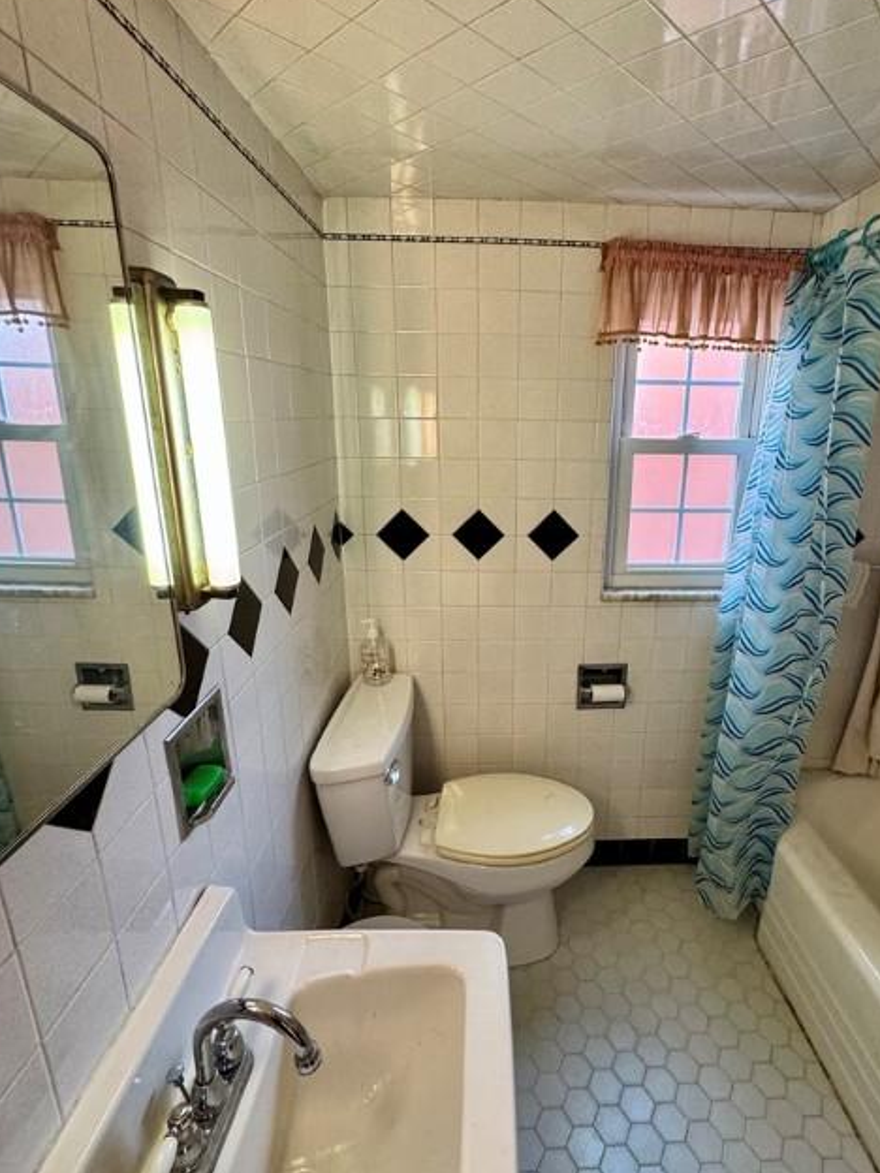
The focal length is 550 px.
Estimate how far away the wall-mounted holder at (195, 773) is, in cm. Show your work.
Opposite edges: (218, 689), (183, 840)
True span ≈ 24.4 cm
Span in pixels = √((218 − 183)² + (840 − 689)²) = 155 px
Distance = focal length × true span / span in pixels = 550 × 24.4 / 155 = 86.6 cm
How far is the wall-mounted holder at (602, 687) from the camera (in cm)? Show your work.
Opposite edges: (576, 687), (629, 687)
True span ≈ 18.1 cm
Span in pixels = 629 − 576 = 53 px
Distance = focal length × true span / span in pixels = 550 × 18.1 / 53 = 187.8 cm
